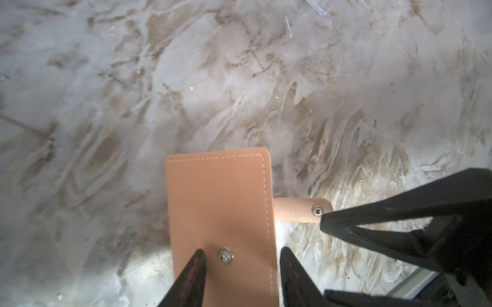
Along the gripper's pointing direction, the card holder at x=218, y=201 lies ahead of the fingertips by 1.0 cm.
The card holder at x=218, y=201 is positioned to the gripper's left.
